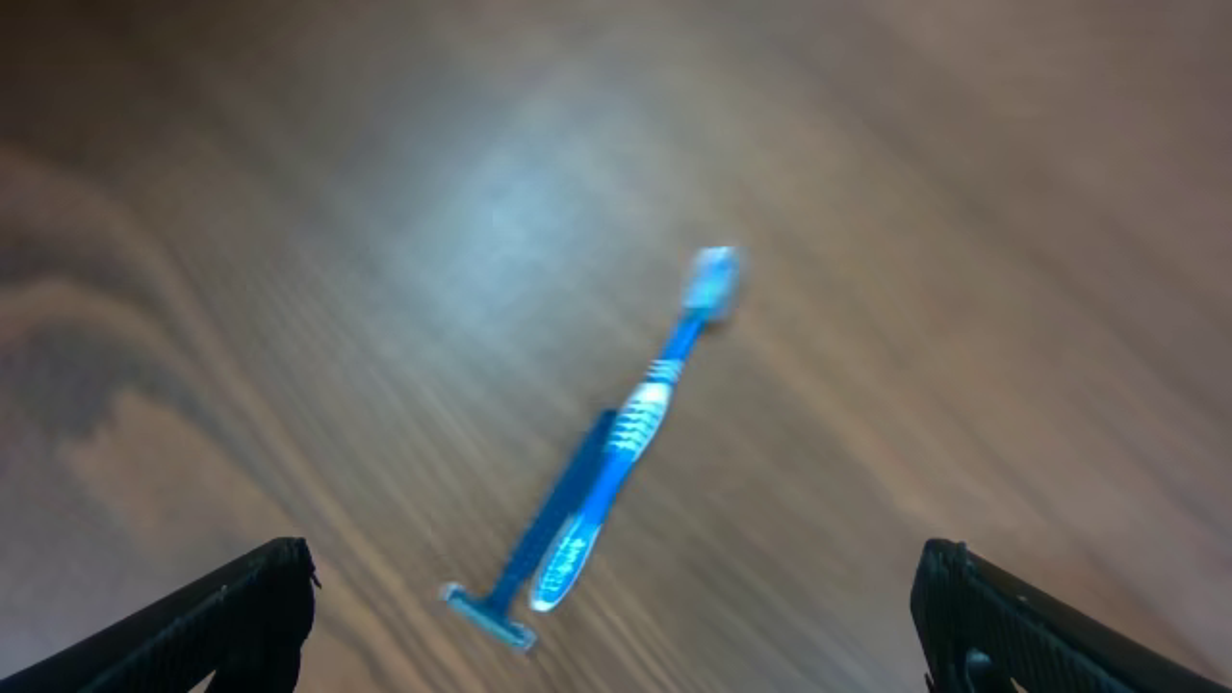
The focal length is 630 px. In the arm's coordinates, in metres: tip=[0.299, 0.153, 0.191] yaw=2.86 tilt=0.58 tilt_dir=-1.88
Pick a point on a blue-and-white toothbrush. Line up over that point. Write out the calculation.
Blue-and-white toothbrush: at (717, 266)
Where the gripper would land: (604, 472)
Offset right in the image ~ 0.053 m
Offset up in the image ~ 0.100 m
Image right, in the arm's axes = (cos(yaw), sin(yaw)) = (cos(2.86), sin(2.86)) = (-0.961, 0.278)
Image up, in the arm's axes = (-sin(yaw), cos(yaw)) = (-0.278, -0.961)
Move = offset right * image right + offset up * image up = 0.053 * (-0.961, 0.278) + 0.100 * (-0.278, -0.961) = (-0.079, -0.081) m
Goal = tip + move = (0.299, 0.153) + (-0.079, -0.081) = (0.220, 0.072) m
Length of the move = sqrt((-0.079)**2 + (-0.081)**2) = 0.113 m
Lined up already (within 0.02 m)? 0.113 >= 0.02, so no
